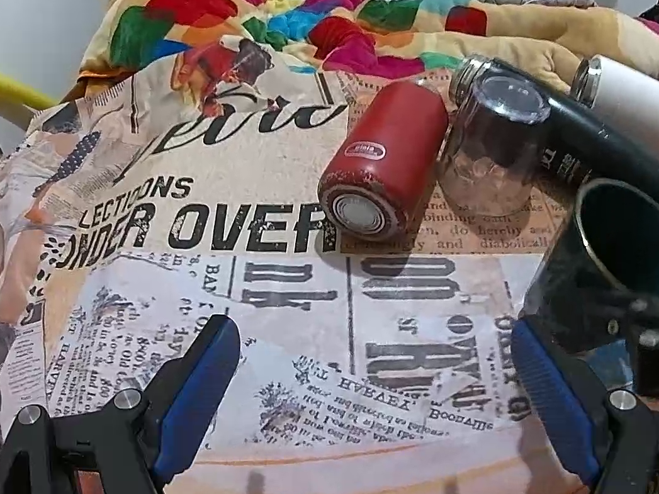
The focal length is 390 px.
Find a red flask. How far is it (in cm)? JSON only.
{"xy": [372, 184], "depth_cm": 20.8}
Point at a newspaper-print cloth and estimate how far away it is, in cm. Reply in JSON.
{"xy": [376, 428], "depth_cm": 17.6}
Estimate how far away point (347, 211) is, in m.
0.227
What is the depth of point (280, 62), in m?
0.483
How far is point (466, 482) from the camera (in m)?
0.158
